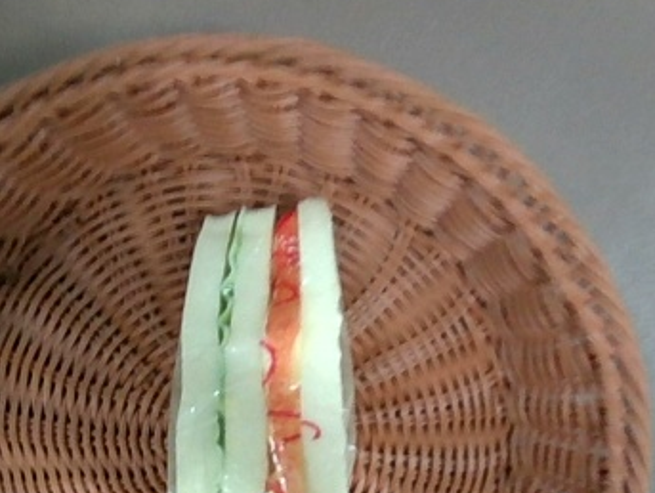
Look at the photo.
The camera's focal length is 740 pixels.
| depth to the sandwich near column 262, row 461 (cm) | 20.4 |
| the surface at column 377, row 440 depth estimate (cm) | 28.4 |
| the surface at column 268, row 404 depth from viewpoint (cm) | 21.2 |
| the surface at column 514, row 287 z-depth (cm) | 26.4 |
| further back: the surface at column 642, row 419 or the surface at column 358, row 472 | surface at column 358, row 472 |
